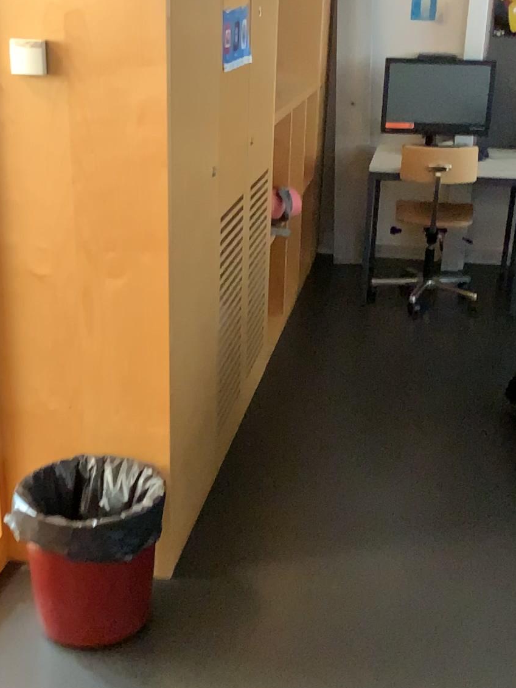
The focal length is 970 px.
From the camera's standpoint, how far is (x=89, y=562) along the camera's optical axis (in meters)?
2.23

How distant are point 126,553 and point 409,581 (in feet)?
2.97

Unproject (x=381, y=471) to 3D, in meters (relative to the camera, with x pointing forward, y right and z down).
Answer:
(3.41, 0.44, 0.45)

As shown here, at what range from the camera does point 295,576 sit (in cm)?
276

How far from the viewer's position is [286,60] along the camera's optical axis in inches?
160

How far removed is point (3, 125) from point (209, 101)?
1.94ft

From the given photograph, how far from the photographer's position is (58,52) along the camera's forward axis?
222 centimetres

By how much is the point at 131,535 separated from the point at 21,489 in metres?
0.43

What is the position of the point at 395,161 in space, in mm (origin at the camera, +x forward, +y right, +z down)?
(4886, 691, -916)

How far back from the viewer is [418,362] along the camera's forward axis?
177 inches

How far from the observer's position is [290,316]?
4.93 metres

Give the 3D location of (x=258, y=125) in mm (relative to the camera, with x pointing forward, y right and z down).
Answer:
(3622, 3, -814)

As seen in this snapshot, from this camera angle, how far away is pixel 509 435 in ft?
12.2

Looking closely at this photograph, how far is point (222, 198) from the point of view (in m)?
2.90

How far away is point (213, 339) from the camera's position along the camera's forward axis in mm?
3001
